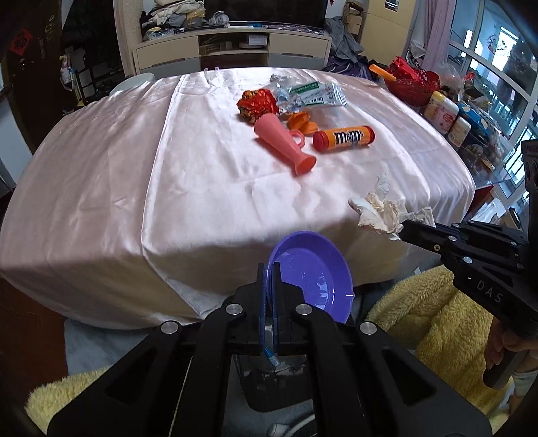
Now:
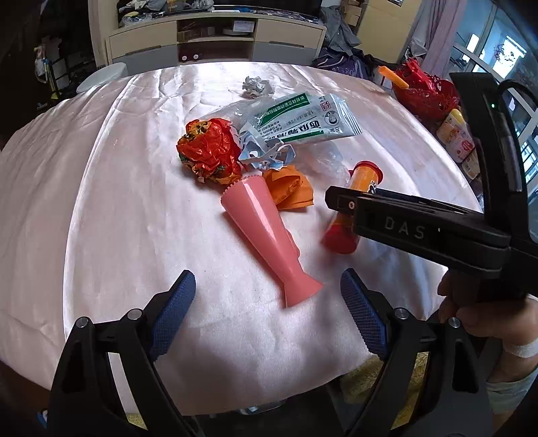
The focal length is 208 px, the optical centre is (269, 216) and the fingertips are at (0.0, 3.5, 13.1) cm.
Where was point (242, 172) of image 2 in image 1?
[277, 114]
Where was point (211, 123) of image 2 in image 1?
[259, 90]
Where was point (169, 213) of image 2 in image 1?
[234, 136]
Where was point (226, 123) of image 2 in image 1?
[268, 91]
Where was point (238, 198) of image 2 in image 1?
[266, 122]
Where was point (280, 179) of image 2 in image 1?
[297, 115]
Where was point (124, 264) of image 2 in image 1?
[204, 157]
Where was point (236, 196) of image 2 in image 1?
[265, 121]
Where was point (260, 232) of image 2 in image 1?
[280, 139]
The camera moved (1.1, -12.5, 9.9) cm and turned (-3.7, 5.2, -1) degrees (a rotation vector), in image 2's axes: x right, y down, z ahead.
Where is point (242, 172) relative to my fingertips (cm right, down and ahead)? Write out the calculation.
In image 1: (277, 114)
Lens distortion: too large to triangulate
Estimated depth: about 15.7 cm
Right of the camera = (x - centre x) * depth / focal length = (242 - 269) * 15.7 / 208 = -2.0 cm
Down from the camera = (y - centre y) * depth / focal length = (172 - 216) * 15.7 / 208 = -3.3 cm
From the fingertips = (right, down, depth) - fingertips = (-2.0, -3.3, 15.7) - (0.0, 3.5, 13.1) = (-2.0, -6.8, 2.6) cm
Would closing now pinch that exact spot? no
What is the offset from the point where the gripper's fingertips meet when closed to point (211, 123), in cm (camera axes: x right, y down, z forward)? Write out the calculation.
In image 1: (259, 90)
Lens distortion: too large to triangulate
Estimated depth: about 14.6 cm
Right of the camera: about -4.5 cm
Down from the camera: about -7.3 cm
From the fingertips = (right, down, depth) - fingertips = (-4.5, -7.3, 14.6) - (0.0, 3.5, 13.1) = (-4.5, -10.8, 1.5) cm
Would closing now pinch that exact spot? no
